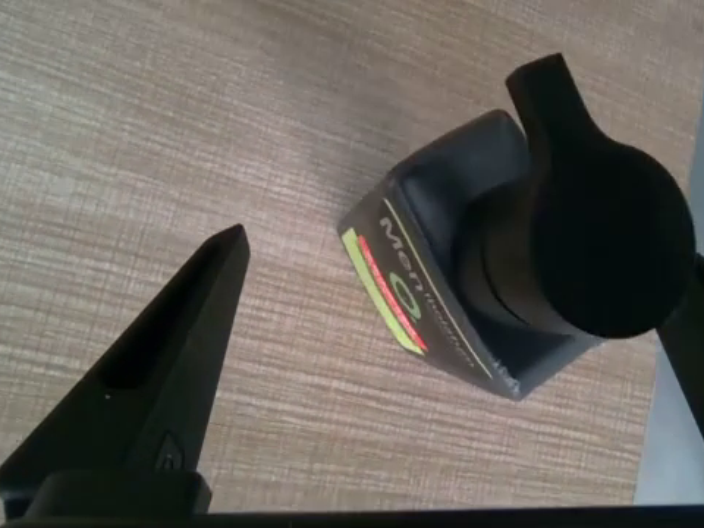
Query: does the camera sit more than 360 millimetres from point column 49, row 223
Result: no
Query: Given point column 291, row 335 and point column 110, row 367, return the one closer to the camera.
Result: point column 110, row 367
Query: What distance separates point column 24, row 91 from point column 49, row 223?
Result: 51 millimetres
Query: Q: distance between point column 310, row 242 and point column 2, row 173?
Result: 115 millimetres
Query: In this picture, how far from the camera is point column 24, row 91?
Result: 190 millimetres
